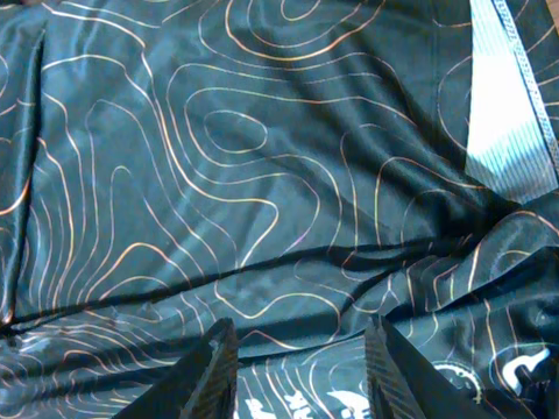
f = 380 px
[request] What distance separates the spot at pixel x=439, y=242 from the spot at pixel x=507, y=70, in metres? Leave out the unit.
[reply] 0.095
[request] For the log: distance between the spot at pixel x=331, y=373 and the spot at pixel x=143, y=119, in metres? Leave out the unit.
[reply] 0.208
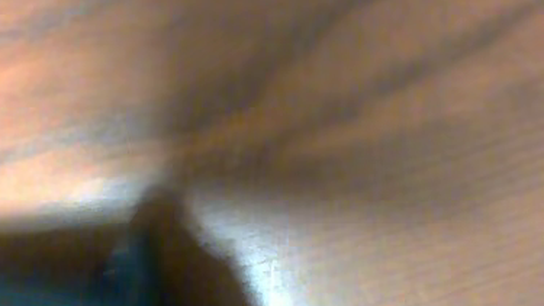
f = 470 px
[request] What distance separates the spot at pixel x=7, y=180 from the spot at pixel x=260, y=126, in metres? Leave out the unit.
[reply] 0.071
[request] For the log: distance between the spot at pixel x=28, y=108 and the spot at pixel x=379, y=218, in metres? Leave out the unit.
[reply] 0.101
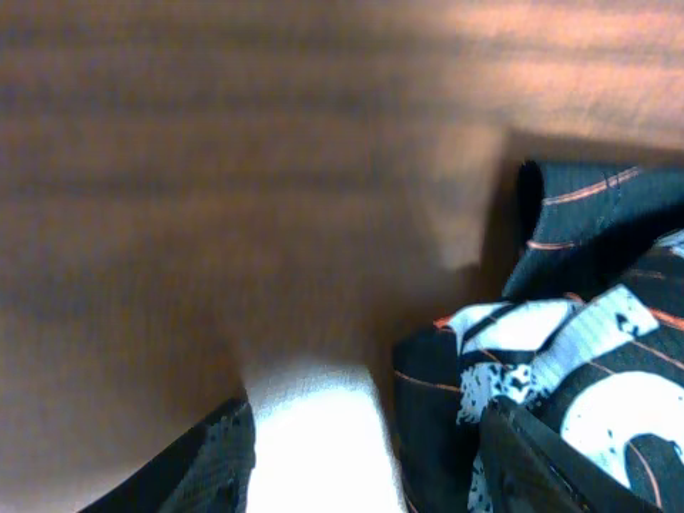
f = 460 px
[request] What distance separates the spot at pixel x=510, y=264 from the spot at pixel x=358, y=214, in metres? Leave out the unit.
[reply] 0.040
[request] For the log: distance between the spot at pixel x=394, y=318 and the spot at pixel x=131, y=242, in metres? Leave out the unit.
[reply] 0.055
